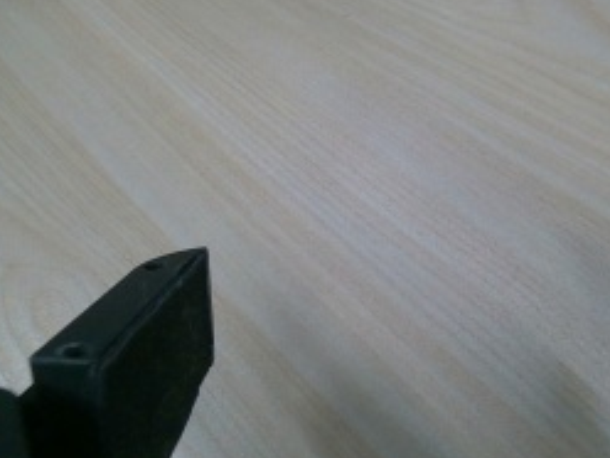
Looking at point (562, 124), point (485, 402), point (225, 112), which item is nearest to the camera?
point (485, 402)

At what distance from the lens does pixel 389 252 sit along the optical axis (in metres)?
0.137

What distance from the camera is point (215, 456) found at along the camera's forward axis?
0.399 feet

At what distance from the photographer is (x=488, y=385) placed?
0.382 feet

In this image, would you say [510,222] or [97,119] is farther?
[97,119]

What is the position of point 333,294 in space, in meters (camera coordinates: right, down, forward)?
(0.007, 0.016, 0.135)

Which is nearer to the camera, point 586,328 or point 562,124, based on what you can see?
point 586,328

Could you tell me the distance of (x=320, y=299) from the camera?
0.135 meters

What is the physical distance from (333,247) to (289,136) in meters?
0.040

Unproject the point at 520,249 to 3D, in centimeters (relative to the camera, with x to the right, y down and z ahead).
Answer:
(5.4, 0.5, 13.0)

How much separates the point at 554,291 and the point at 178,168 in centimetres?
11.0

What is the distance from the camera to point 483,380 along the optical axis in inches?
4.60

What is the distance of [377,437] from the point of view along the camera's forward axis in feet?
0.381

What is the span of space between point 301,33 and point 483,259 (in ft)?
0.330

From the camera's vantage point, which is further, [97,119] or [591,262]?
[97,119]

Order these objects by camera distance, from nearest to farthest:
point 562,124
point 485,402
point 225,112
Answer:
point 485,402 → point 562,124 → point 225,112

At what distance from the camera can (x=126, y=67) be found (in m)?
0.190

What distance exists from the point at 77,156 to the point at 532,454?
152 millimetres

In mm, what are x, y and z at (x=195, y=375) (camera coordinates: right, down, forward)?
(-18, 25, 92)

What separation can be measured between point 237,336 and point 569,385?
0.079 meters

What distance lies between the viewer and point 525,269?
127mm

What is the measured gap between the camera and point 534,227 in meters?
0.132

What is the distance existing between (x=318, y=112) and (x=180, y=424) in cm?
10.5
